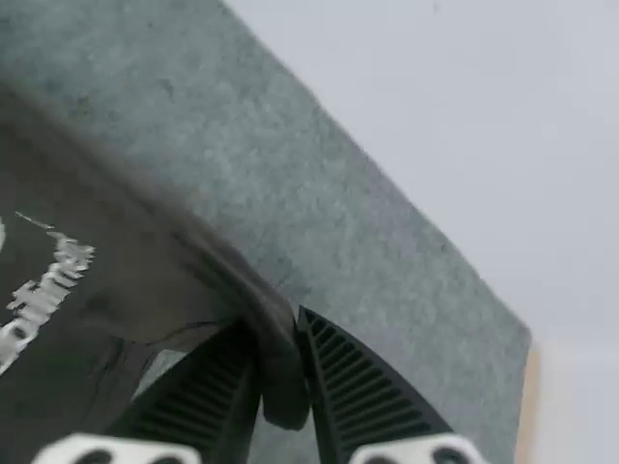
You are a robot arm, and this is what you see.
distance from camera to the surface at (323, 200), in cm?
Roughly 35.1 cm.
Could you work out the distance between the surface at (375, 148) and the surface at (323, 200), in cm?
Roughly 8.3 cm.
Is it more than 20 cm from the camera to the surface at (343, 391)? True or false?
False.
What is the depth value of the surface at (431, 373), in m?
Roughly 0.396 m.
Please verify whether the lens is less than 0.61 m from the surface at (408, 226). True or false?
True.
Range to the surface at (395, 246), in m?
Roughly 0.396 m.
